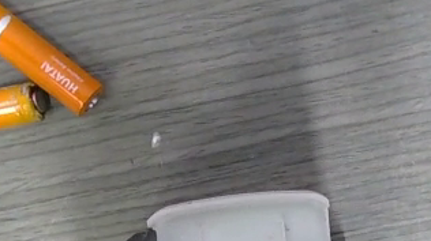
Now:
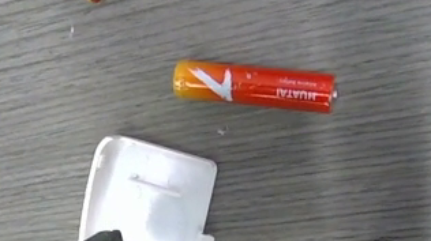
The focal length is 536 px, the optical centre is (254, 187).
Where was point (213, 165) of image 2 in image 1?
out of view
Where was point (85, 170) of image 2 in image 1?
out of view
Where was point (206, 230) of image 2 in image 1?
out of view
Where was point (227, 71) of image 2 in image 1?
out of view
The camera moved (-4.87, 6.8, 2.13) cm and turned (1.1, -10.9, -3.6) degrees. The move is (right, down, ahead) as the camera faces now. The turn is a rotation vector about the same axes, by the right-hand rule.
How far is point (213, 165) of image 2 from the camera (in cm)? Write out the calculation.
Match in image 1: out of view, so can't triangulate
Estimated depth ≈ 15.4 cm
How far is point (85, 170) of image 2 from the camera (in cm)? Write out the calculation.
Match in image 1: out of view, so can't triangulate
Estimated depth ≈ 16.4 cm
